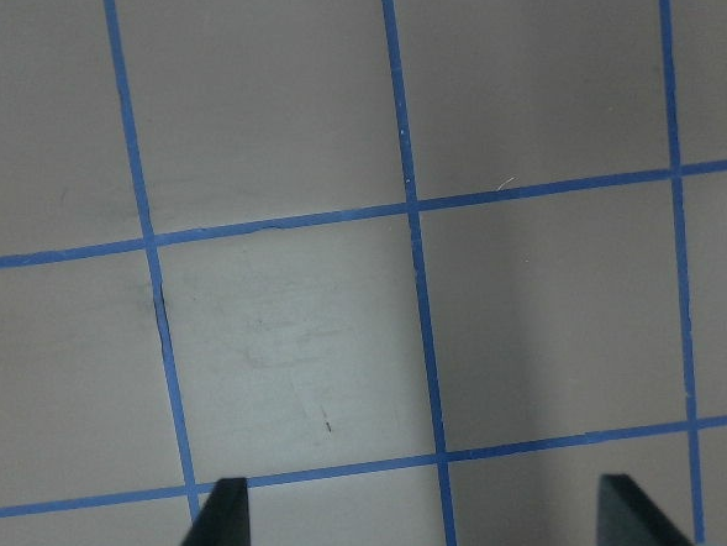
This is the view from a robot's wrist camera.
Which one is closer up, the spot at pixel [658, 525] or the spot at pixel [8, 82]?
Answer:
spot at pixel [658, 525]
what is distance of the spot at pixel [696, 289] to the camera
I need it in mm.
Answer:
521
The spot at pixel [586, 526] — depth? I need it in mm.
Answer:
544
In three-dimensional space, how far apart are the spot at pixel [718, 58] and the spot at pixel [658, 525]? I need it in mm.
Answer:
523
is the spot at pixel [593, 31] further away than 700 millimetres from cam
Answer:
Nope.
